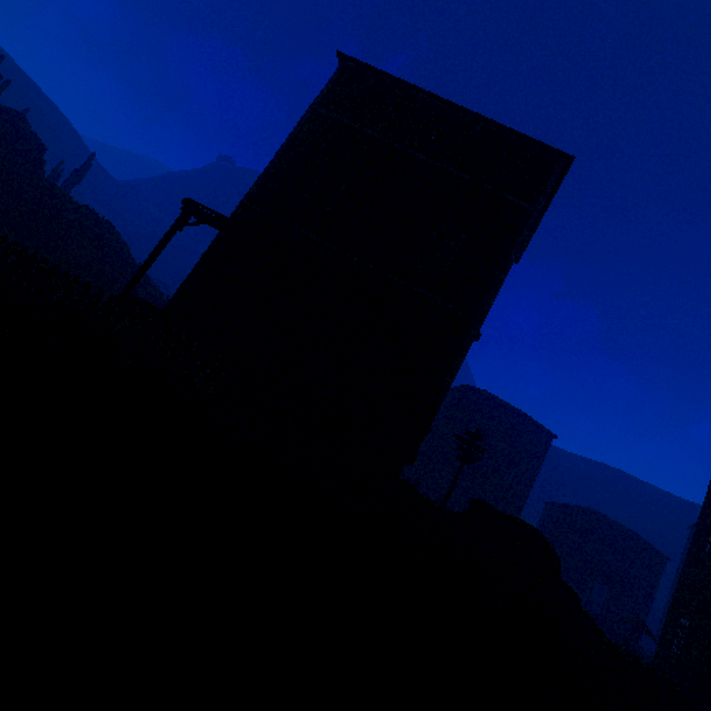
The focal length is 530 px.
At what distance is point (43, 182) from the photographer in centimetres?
3060

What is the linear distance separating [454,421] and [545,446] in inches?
298

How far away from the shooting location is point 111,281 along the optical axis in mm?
29914

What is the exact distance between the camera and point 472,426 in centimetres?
4109

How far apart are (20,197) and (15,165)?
289cm

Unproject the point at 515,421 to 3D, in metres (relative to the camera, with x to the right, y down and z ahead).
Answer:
(12.81, 5.17, 41.35)

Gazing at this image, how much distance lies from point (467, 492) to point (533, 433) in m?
6.99

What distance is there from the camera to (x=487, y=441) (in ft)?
135

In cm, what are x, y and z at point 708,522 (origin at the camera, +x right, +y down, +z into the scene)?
(1468, 690, 2124)

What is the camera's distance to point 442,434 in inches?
1608

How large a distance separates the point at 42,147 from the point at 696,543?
43.8 m

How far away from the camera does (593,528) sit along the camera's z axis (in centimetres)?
4168

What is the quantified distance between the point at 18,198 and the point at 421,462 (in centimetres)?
3148

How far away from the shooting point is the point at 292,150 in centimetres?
1628

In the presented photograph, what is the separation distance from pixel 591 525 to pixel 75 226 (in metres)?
41.5

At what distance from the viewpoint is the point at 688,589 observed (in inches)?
813

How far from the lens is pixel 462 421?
135ft

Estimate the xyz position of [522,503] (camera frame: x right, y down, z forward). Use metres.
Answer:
(12.90, 11.23, 40.54)
